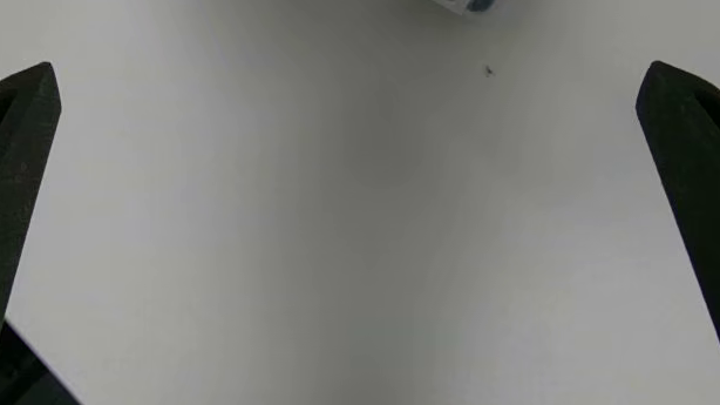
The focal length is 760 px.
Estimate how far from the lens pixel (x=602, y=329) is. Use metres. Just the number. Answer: 0.284
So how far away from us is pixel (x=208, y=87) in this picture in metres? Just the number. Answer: 0.278
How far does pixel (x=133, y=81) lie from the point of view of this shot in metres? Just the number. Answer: 0.279
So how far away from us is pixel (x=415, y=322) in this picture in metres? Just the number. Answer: 0.286
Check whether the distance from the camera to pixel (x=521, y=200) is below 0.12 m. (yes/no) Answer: No.
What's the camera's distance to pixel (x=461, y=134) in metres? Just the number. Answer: 0.278
